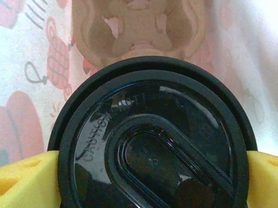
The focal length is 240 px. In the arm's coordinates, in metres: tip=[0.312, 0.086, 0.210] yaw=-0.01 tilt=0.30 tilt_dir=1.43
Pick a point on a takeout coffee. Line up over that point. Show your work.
Takeout coffee: at (152, 145)
Spot straight below the gripper: (153, 163)
Offset right in the image ≈ 0.000 m
Offset up in the image ≈ 0.010 m
Image right, in the arm's axes = (cos(yaw), sin(yaw)) = (cos(-0.01), sin(-0.01)) = (1.000, -0.010)
Image up, in the arm's axes = (-sin(yaw), cos(yaw)) = (0.010, 1.000)
Move = offset right × image right + offset up × image up = 0.000 × (1.000, -0.010) + 0.010 × (0.010, 1.000) = (0.000, 0.010) m
Target = tip + move = (0.312, 0.086) + (0.000, 0.010) = (0.312, 0.096) m
Distance to move = √(0.000² + 0.010²) = 0.010 m
Already lined up (within 0.02 m)? 0.010 < 0.02, so yes
